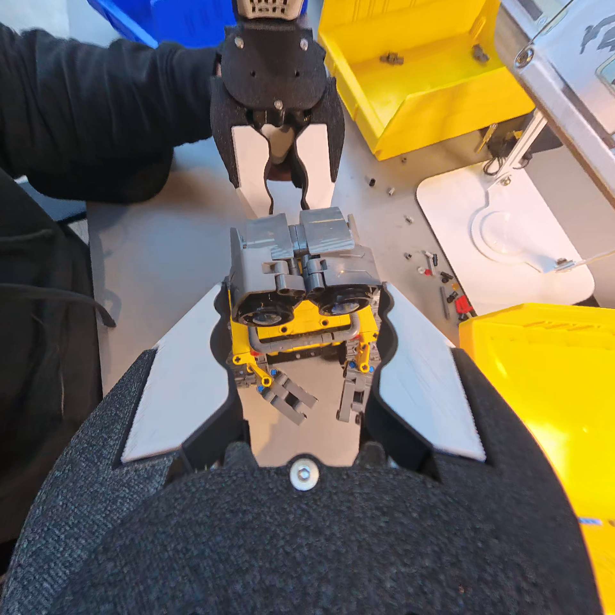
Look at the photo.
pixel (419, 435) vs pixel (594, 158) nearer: Pixel (419, 435).
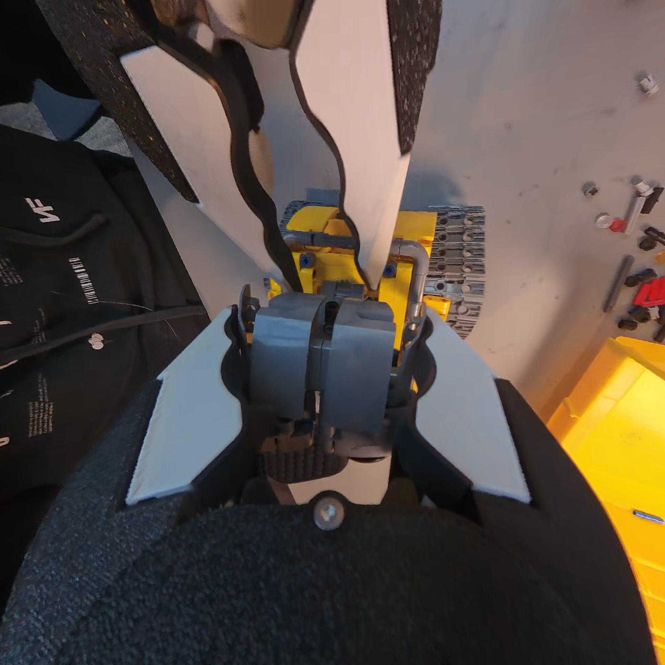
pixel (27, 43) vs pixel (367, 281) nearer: Pixel (367, 281).
